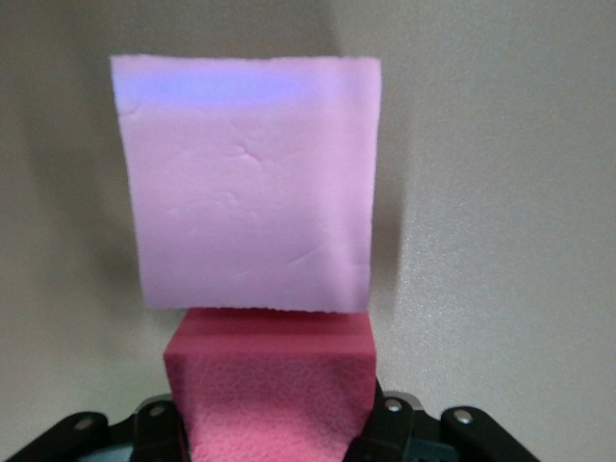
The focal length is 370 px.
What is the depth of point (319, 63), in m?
0.081
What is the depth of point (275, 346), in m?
0.103
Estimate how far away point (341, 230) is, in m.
0.092
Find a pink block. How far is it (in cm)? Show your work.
Pixel: (272, 385)
Endpoints: (170, 385), (374, 385)
Size in the image = 374 - 170 = 204 px
Real size ~ 5.8 cm
Distance from the camera = focal length * real size / size in the image = 370 * 5.8 / 204 = 10.5 cm
